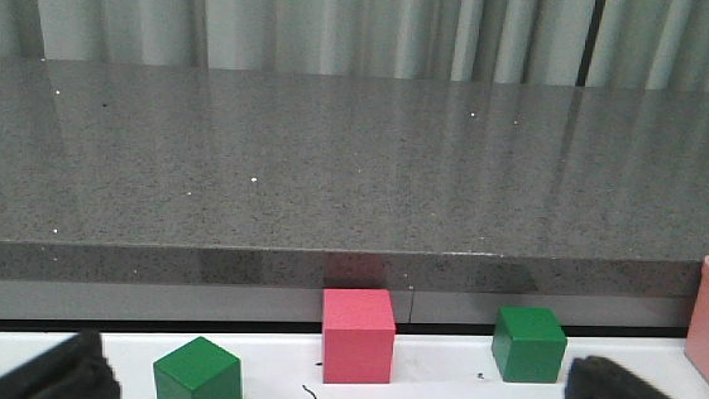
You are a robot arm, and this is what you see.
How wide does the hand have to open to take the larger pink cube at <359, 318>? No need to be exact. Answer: 6 cm
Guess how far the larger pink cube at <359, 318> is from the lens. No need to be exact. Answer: 52 cm
